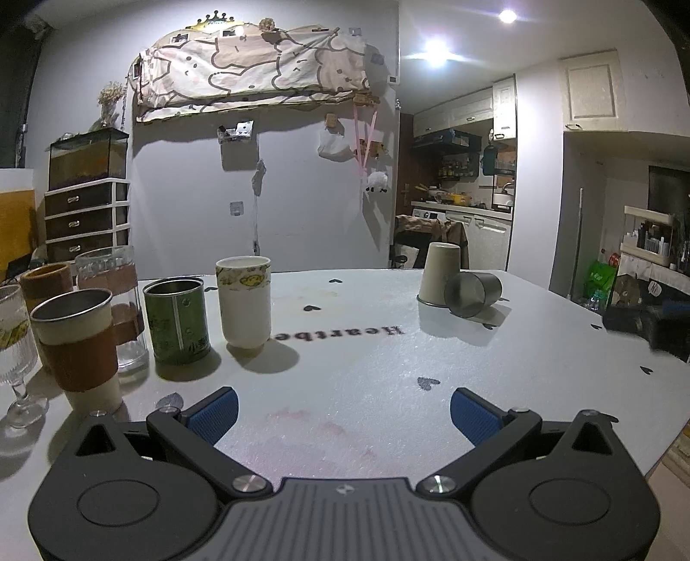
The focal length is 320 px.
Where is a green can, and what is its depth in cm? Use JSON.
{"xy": [176, 308], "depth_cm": 30.1}
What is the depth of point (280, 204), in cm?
120.5
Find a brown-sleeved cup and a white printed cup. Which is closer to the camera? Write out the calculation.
Brown-sleeved cup: at (73, 324), depth ≈ 17.5 cm
White printed cup: at (243, 279), depth ≈ 32.4 cm
Compare the depths: 17.5 < 32.4
Closer: brown-sleeved cup
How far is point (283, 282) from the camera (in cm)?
63.8
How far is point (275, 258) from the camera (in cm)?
127.3
